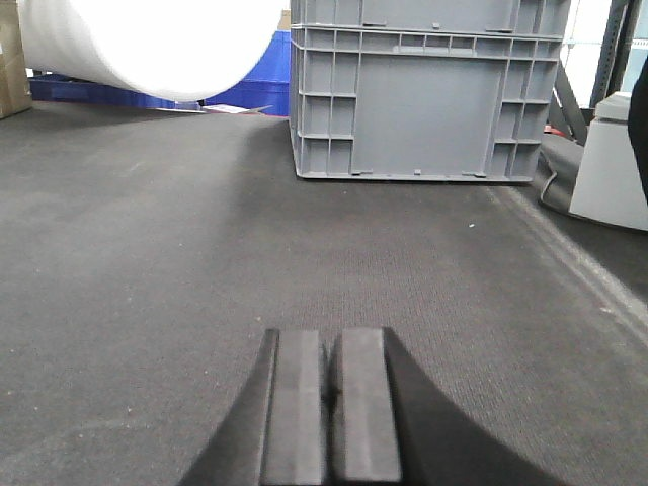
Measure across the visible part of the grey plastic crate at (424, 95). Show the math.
Real size ≈ 22.0 cm
Edge pixels: (422, 179), (426, 34)
Apparent size = √((426 - 422)² + (179 - 34)²) = 145 px
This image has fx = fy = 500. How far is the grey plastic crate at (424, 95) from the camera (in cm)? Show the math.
Depth = focal length × real size / apparent size = 500 × 22.0 / 145 = 75.9 cm
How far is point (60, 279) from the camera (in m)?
0.48
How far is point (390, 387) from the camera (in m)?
0.10
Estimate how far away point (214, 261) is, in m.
0.53
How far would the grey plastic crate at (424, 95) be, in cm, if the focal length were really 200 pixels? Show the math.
Depth = focal length × real size / apparent size = 200 × 22.0 / 145 = 30.3 cm
